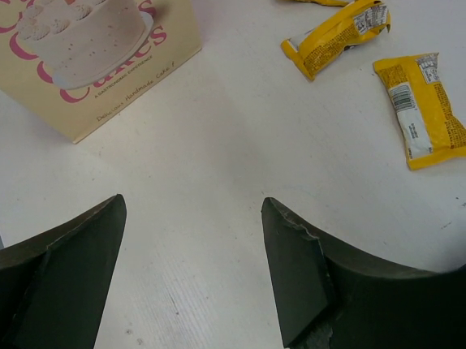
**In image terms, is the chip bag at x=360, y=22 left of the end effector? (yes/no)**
No.

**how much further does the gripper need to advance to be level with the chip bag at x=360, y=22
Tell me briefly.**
27.2cm.

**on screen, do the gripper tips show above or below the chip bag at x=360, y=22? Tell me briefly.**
The gripper tips appear below the chip bag at x=360, y=22 in the photo.

